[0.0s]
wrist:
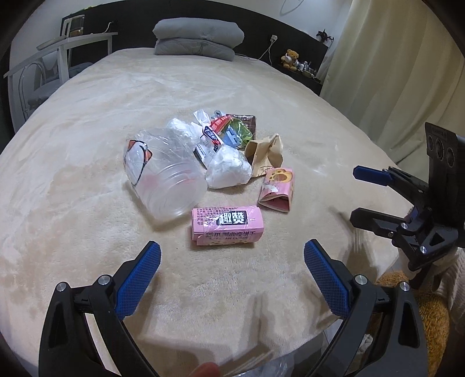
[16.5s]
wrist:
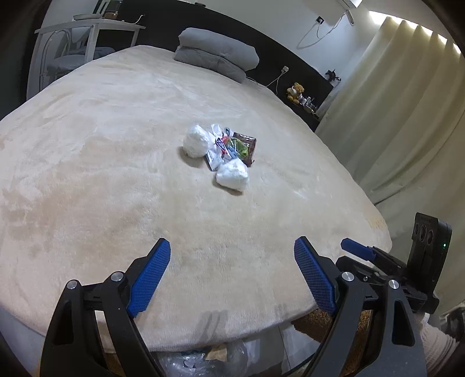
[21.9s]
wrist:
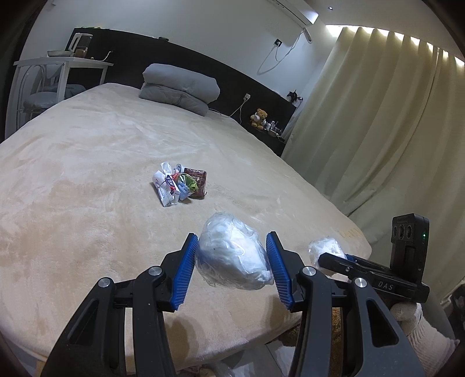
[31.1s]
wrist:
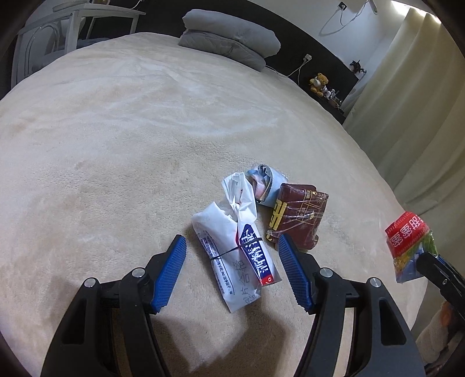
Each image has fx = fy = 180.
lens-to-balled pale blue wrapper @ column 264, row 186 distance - 6.1 inches
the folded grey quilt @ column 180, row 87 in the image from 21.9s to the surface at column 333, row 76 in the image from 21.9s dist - 69.5 inches
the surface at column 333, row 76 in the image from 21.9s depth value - 62.1 inches
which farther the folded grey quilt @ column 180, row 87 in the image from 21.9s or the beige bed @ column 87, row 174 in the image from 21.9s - The folded grey quilt
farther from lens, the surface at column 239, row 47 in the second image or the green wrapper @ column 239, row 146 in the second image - The surface at column 239, row 47 in the second image
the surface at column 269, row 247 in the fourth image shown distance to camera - 5.9 inches
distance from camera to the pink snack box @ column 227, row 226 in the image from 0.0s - 6.0 inches
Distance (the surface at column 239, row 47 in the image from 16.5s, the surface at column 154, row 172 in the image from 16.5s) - 57.4 inches
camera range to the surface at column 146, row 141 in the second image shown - 10.4 inches
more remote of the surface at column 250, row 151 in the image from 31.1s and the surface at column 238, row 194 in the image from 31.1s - The surface at column 250, row 151 in the image from 31.1s
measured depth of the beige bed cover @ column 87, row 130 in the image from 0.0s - 8.8 inches
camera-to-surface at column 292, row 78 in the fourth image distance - 58.6 inches
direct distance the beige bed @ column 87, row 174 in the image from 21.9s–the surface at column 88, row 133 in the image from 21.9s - 9.0 inches
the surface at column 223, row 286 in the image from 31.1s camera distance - 4.1 inches
